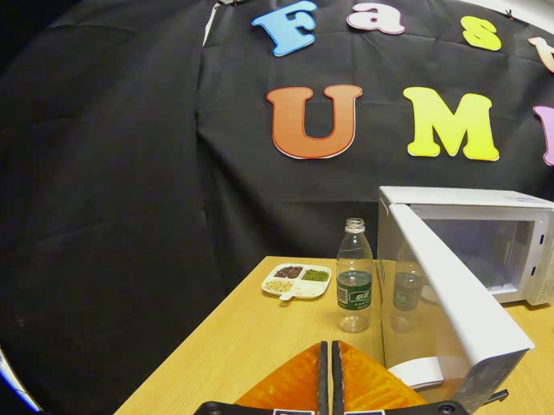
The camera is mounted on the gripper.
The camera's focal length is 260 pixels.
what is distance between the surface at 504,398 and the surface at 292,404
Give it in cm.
I'd say 33.4 cm.
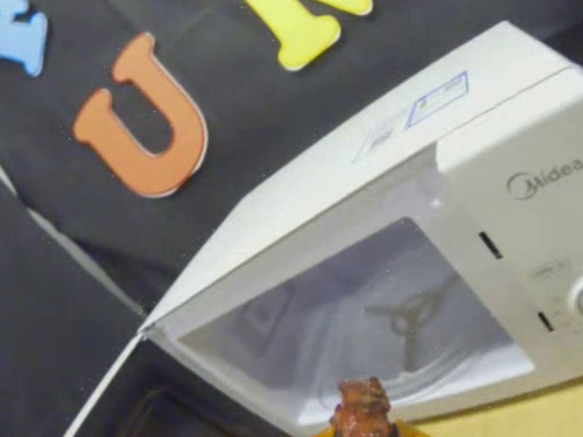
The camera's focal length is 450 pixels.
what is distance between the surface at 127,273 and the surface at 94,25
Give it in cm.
I'd say 70.1 cm.
